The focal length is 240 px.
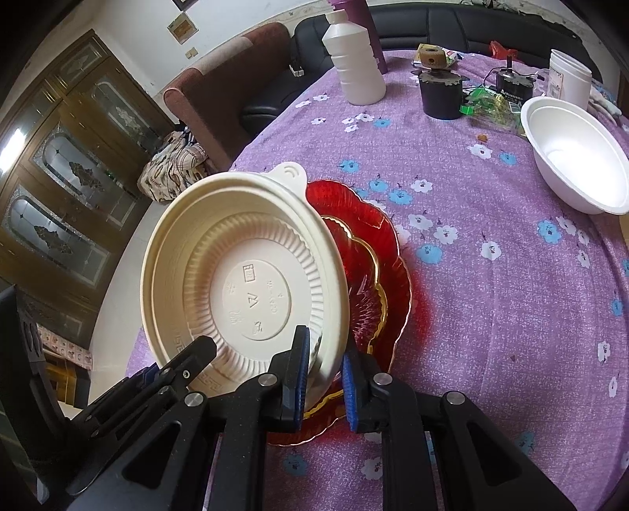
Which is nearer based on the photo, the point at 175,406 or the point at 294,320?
the point at 175,406

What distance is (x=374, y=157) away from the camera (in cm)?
24.0

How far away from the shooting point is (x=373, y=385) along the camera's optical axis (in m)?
0.075

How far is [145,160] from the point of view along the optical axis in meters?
2.206

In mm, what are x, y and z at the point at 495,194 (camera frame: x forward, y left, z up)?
(174, -162, 70)

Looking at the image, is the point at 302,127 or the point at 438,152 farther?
the point at 302,127

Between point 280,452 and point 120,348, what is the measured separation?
2.258 meters

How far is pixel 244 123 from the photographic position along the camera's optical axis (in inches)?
44.04

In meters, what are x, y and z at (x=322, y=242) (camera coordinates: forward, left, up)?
(0.100, -0.001, 0.012)

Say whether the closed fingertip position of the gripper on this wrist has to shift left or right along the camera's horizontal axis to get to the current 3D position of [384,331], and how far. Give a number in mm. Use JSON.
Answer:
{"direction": "right", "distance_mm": 36}

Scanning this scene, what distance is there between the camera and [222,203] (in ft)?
0.455

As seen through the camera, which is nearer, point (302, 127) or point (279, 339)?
point (279, 339)

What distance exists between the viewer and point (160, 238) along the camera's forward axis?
138mm

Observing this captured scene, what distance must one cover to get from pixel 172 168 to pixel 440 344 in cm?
201.2

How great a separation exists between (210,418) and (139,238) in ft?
9.223

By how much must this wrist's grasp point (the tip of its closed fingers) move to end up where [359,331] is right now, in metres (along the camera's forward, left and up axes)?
(0.018, -0.023, -0.002)

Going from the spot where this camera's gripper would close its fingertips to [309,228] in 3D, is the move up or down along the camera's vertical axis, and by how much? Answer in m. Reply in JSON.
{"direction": "up", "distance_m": 0.055}

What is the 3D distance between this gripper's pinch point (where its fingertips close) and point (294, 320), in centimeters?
2.8

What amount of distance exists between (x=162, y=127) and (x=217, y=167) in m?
2.107

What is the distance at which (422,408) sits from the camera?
0.218 feet

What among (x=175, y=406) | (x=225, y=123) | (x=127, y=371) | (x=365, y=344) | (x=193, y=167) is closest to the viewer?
(x=175, y=406)

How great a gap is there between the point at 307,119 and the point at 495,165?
266 mm

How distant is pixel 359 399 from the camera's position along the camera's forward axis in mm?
71

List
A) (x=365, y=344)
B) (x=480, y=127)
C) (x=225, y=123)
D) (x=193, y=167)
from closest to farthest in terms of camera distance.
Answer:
(x=365, y=344), (x=480, y=127), (x=225, y=123), (x=193, y=167)

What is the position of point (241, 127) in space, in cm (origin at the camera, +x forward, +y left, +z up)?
(114.7, 44.7, 80.8)

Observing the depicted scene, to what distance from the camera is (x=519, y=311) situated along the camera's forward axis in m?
0.132

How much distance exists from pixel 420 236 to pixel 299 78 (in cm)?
143.4
